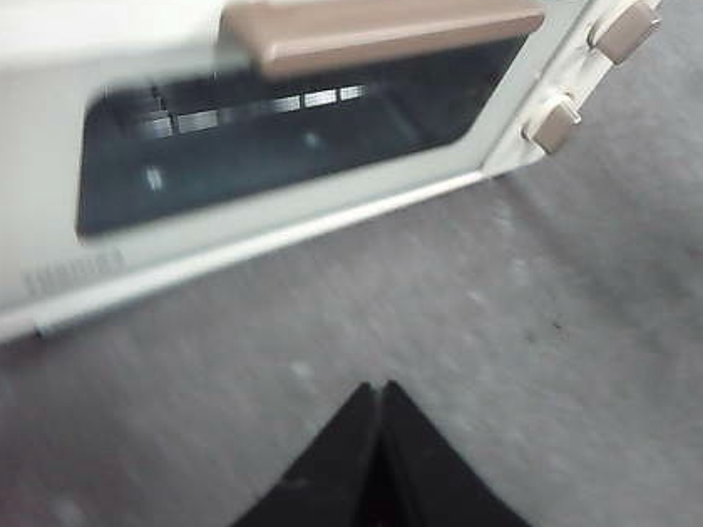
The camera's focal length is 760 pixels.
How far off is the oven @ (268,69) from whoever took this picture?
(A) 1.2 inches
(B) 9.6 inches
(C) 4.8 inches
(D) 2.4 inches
(B)
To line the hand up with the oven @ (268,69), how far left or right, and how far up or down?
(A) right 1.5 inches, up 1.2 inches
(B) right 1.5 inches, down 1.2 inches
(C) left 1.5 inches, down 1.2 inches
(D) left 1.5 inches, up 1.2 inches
(D)
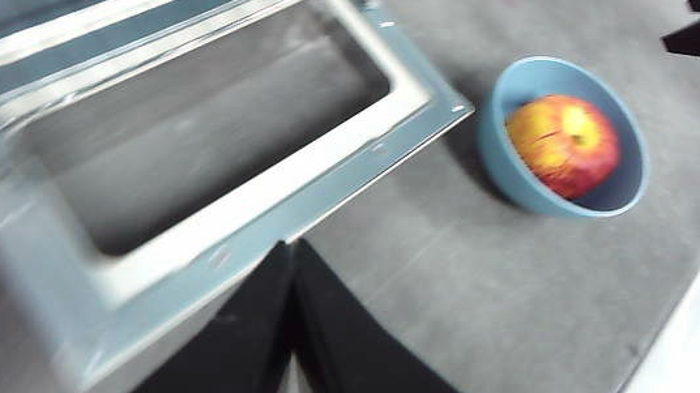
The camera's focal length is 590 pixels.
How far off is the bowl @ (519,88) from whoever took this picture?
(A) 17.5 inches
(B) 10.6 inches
(A)
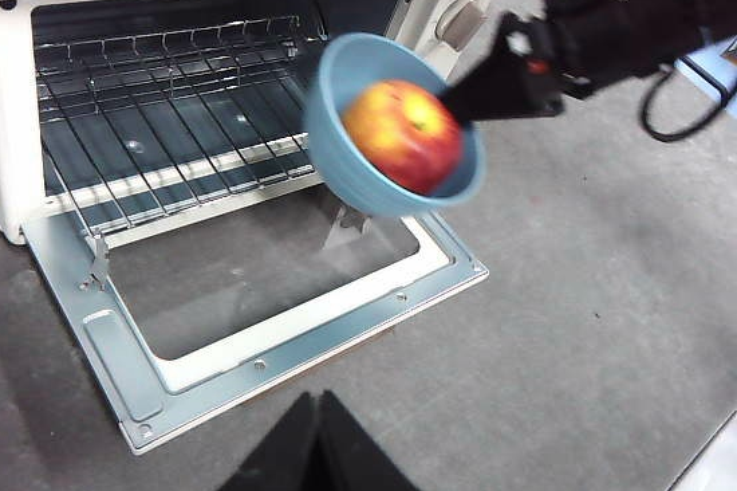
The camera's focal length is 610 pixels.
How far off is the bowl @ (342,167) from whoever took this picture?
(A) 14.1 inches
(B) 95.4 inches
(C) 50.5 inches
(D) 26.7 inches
(A)
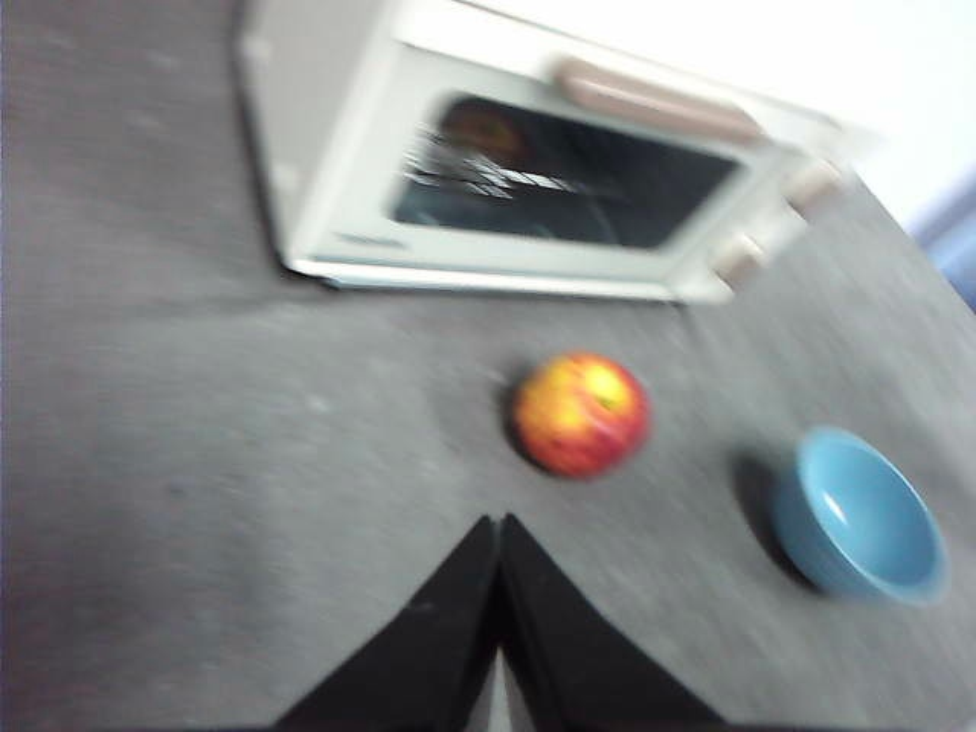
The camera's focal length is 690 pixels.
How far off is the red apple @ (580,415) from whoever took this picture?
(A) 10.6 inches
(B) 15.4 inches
(B)
